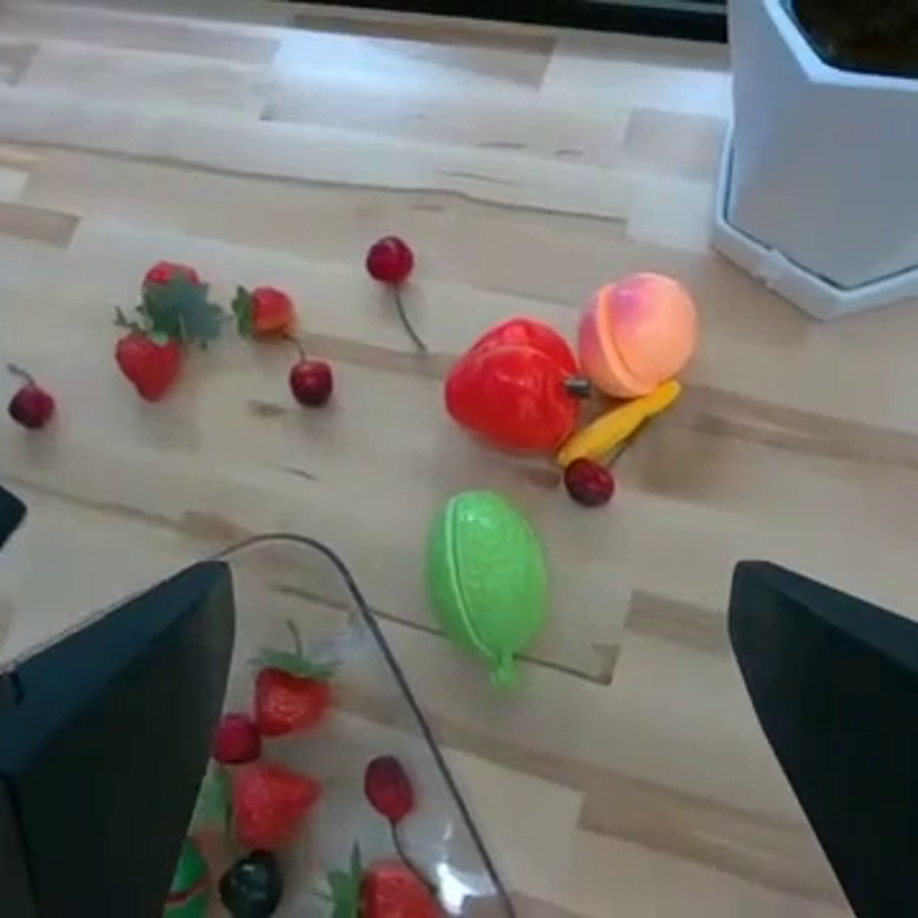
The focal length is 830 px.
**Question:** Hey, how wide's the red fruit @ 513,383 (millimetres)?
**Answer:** 56 millimetres

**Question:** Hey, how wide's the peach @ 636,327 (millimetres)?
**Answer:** 54 millimetres

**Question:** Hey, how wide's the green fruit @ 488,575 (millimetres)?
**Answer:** 49 millimetres

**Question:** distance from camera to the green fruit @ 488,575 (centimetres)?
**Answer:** 33.5 centimetres

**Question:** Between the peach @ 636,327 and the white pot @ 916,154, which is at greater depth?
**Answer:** the peach

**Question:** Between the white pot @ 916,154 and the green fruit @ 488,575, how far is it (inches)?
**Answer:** 8.7 inches

